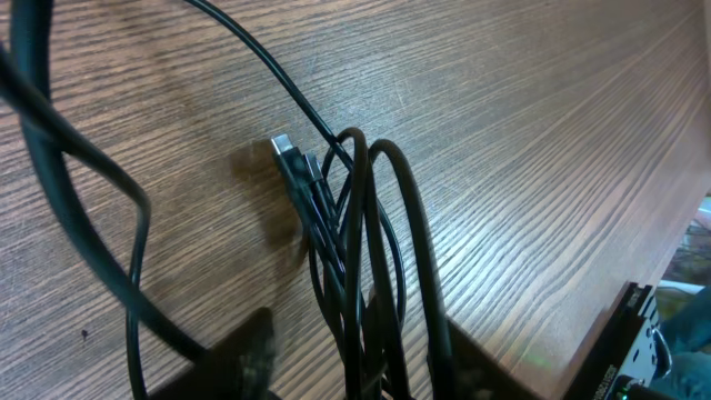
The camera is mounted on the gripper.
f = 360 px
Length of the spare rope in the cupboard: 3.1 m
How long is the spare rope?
It's 3.1 m long.

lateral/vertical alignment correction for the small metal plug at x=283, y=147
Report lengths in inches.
Adjust 1.2 in left and 1.0 in up.

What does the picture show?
A close view of looped black cables with metal-tipped connectors over a brown wood-grain surface, with dark blurry shapes at the bottom edge.

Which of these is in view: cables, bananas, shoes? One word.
Cables

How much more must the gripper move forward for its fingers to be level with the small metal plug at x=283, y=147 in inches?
The small metal plug at x=283, y=147 is 3.1 in ahead.

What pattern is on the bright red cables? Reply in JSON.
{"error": "The cables are black, not bright red, and show no clear pattern."}

